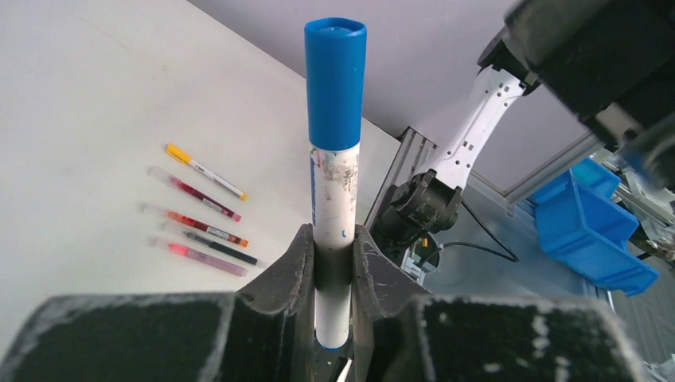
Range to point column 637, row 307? 2.191 meters
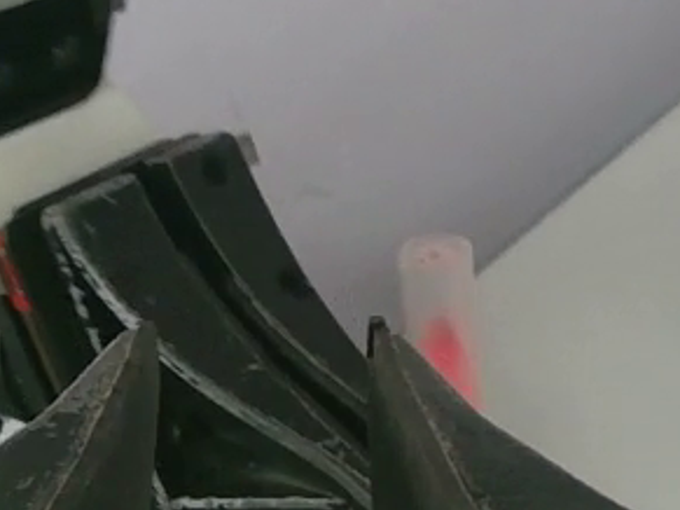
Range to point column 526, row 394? 0.719 meters
